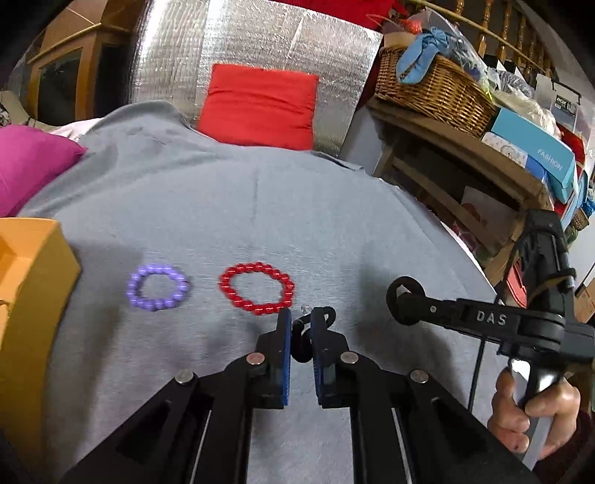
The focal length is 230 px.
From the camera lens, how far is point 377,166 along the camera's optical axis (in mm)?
1046

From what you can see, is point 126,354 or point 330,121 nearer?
point 126,354

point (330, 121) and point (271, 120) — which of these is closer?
point (271, 120)

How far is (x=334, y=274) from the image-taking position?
248 millimetres

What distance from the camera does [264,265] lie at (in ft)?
0.728

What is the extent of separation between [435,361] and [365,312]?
9.8cm

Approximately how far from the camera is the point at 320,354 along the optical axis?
83 millimetres

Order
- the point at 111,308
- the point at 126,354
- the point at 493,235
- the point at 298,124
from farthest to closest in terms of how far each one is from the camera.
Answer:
the point at 298,124, the point at 493,235, the point at 111,308, the point at 126,354

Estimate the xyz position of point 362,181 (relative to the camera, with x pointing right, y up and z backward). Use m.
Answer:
(0.163, 0.183, -0.533)

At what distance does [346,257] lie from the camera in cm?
27.6

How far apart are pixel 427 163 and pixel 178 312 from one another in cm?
116.6

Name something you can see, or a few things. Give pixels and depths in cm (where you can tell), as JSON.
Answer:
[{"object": "grey cloth", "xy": [231, 209], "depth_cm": 29.4}, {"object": "orange box", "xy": [26, 283]}, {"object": "red bracelet", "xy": [257, 287]}, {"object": "purple bracelet", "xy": [157, 287]}]

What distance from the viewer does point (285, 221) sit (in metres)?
0.302

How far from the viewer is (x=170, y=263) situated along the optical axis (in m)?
0.201

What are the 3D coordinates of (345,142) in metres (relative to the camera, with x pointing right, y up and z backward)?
(0.227, 0.531, -0.961)

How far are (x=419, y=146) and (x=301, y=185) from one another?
875 millimetres

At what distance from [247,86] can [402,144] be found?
740 mm

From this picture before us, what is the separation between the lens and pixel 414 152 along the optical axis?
941 millimetres
